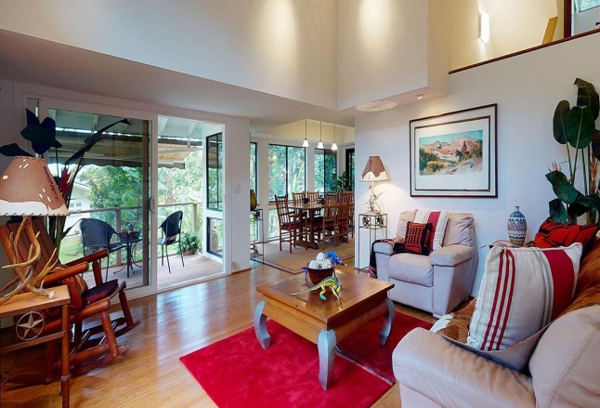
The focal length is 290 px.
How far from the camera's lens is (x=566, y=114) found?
2354 millimetres

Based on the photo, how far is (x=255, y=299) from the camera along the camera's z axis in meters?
3.58

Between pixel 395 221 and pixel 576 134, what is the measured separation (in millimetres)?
2255

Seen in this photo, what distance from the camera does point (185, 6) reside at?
2818 millimetres

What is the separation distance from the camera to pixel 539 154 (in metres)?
2.78

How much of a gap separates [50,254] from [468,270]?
150 inches

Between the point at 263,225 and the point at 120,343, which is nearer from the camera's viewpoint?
the point at 120,343

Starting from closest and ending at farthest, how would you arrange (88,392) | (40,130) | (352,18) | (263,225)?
(88,392), (40,130), (352,18), (263,225)

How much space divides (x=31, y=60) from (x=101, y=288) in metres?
1.96

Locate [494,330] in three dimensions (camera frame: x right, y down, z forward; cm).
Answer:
(71, 46, 100)

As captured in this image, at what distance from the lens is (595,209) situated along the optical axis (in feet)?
7.32

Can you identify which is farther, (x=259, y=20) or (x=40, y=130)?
(x=259, y=20)

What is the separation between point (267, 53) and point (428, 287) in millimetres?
3074

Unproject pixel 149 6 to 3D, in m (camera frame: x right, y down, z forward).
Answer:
(-1.27, -1.68, 2.64)

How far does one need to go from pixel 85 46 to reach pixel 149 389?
8.30 feet

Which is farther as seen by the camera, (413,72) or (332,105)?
(332,105)

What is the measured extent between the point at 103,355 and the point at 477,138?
13.5ft

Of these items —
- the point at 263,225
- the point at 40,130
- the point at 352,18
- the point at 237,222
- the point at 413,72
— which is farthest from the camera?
the point at 263,225

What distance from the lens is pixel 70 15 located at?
231cm

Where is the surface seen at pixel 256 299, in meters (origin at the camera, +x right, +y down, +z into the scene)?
(-0.49, 1.15, 3.57)

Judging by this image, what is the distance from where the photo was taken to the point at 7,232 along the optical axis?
188cm

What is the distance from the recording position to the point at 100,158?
353 centimetres

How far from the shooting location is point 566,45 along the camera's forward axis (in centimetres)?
257
